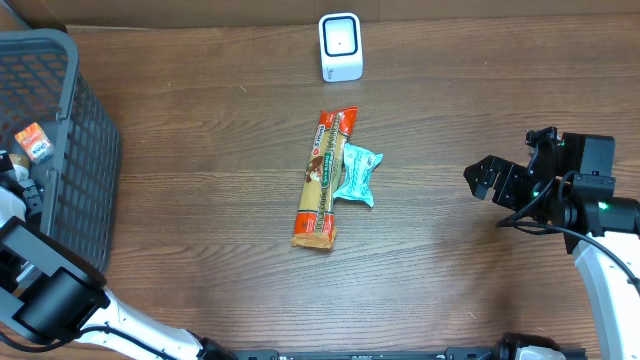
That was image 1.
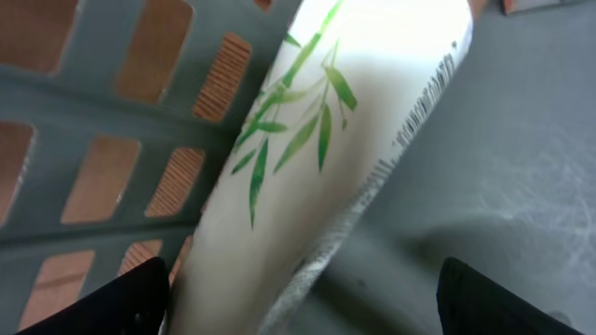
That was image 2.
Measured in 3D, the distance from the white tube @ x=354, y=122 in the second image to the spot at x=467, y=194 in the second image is 62 millimetres.
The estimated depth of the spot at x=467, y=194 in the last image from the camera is 109 millimetres.
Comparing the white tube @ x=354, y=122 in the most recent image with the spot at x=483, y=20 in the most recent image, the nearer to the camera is the white tube @ x=354, y=122 in the most recent image.
